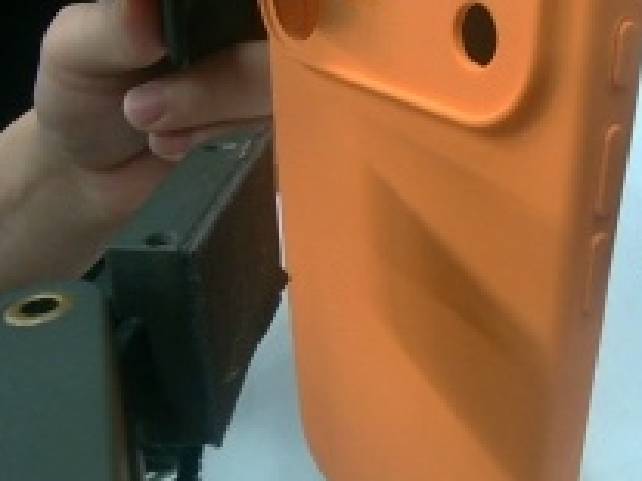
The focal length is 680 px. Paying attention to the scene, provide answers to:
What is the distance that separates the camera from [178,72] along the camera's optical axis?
18.6cm

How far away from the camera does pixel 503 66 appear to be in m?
0.075

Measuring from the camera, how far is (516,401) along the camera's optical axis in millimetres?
97

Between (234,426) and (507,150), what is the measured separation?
0.257m

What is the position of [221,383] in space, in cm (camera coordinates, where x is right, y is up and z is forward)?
(-1.1, -1.6, 8.2)

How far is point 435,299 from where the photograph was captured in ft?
0.344

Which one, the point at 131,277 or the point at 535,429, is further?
the point at 535,429

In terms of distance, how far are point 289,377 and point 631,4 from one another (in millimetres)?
273

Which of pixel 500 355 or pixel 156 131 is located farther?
pixel 156 131

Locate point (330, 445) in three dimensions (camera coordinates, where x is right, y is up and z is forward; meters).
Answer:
(0.003, -0.048, 0.163)

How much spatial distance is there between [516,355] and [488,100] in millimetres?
37

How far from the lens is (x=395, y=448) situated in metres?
0.133

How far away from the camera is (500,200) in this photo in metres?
0.085

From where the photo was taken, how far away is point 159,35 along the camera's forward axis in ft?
0.539

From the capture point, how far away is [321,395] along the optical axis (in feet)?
0.517

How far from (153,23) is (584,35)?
0.119 metres

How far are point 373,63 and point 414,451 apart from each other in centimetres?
7.3

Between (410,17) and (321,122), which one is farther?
(321,122)

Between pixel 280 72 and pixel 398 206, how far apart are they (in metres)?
0.037

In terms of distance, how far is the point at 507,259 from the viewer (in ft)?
0.289

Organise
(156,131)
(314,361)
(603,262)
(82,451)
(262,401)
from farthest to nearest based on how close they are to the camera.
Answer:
(262,401) > (156,131) > (314,361) > (603,262) > (82,451)

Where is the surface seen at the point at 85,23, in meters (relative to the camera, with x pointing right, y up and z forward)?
(-0.060, 0.056, 0.180)

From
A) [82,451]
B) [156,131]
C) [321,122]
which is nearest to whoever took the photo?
[82,451]
